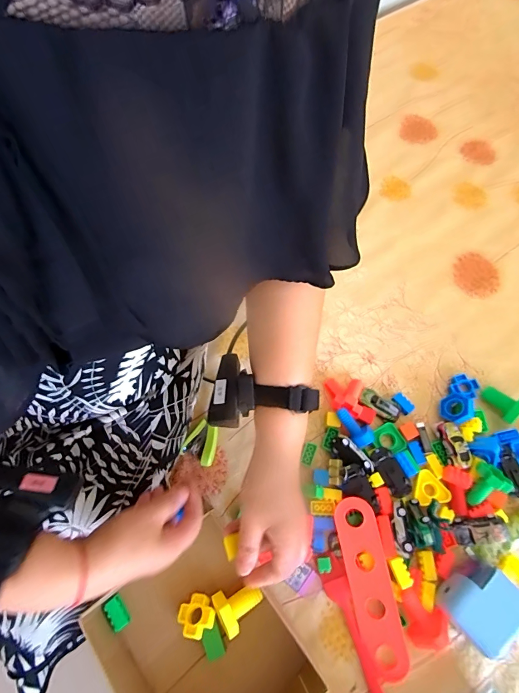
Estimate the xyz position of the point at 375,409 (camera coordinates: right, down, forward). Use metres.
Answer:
(0.173, 0.094, 0.536)

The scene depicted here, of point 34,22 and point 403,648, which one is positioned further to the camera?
point 403,648

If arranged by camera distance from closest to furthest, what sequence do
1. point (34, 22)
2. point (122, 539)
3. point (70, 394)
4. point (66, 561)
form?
point (34, 22) → point (66, 561) → point (122, 539) → point (70, 394)

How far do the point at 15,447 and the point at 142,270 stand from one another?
1.090 ft

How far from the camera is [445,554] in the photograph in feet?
1.492

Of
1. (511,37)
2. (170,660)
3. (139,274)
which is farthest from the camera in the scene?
(511,37)

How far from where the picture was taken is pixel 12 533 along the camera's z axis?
266mm

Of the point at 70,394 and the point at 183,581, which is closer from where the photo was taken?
the point at 70,394

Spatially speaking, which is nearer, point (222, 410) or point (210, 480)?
point (222, 410)

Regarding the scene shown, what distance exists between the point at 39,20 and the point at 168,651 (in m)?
0.548

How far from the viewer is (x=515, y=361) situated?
0.564m

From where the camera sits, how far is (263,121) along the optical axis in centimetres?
18.4

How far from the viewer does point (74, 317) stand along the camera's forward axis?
21.3cm

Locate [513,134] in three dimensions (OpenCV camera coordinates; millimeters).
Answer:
(554, -461, 784)

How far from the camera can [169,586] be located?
45.0cm

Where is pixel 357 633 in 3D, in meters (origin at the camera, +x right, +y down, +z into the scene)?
(0.119, 0.346, 0.434)

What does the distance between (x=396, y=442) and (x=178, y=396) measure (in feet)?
1.050

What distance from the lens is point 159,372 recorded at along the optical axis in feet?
1.315

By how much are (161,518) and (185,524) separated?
0.092 ft

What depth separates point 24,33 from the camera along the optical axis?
0.410ft

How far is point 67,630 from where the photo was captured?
0.389m

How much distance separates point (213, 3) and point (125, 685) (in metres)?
0.565

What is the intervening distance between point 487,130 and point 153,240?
3.063ft
